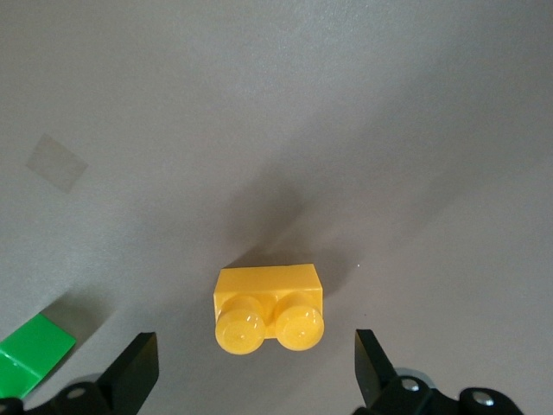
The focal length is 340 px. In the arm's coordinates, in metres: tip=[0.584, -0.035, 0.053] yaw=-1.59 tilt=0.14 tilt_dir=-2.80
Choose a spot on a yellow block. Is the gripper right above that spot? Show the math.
Yellow block: pixel (262, 303)
Spot straight below the gripper: (258, 326)
Gap right in the picture: about 0.002 m
Gap up in the picture: about 0.003 m
Picture right, in the arm's axes = (cos(yaw), sin(yaw)) = (cos(-1.59), sin(-1.59)) = (-0.019, -1.000)
Picture up, in the arm's axes = (-sin(yaw), cos(yaw)) = (1.000, -0.019)
Move = gap right * picture right + gap up * picture up = 0.002 * (-0.019, -1.000) + 0.003 * (1.000, -0.019) = (0.003, -0.002) m
New position = tip + move = (0.584, -0.035) + (0.003, -0.002) = (0.587, -0.037) m
Distance to move = sqrt(0.003^2 + (-0.002)^2) = 0.004 m
Lined up (within 0.02 m)? 0.004 < 0.02, so yes
